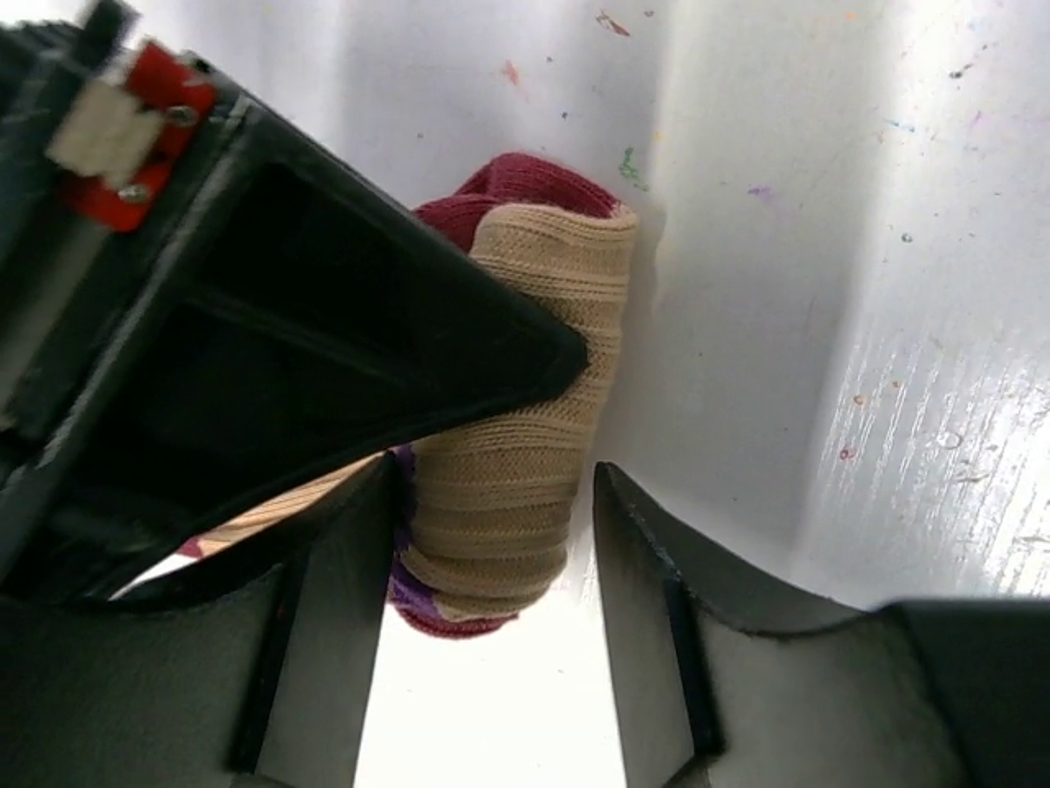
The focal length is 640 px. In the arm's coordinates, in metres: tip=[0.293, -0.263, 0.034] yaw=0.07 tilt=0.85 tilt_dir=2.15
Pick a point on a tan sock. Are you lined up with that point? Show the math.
Tan sock: pixel (497, 480)
Where the gripper would land if lowered straight down: (497, 474)
Error right in the picture ≈ 0.009 m
Error up in the picture ≈ 0.003 m
Picture right, in the arm's axes = (cos(yaw), sin(yaw)) = (cos(0.07), sin(0.07)) = (0.998, 0.070)
Picture up, in the arm's axes = (-sin(yaw), cos(yaw)) = (-0.070, 0.998)
Move = error right * picture right + error up * picture up = 0.009 * (0.998, 0.070) + 0.003 * (-0.070, 0.998) = (0.009, 0.004) m
Goal = tip + move = (0.293, -0.263) + (0.009, 0.004) = (0.302, -0.259) m
Distance to move = sqrt(0.009^2 + 0.004^2) = 0.010 m
Lined up (within 0.02 m)? 0.010 < 0.02, so yes
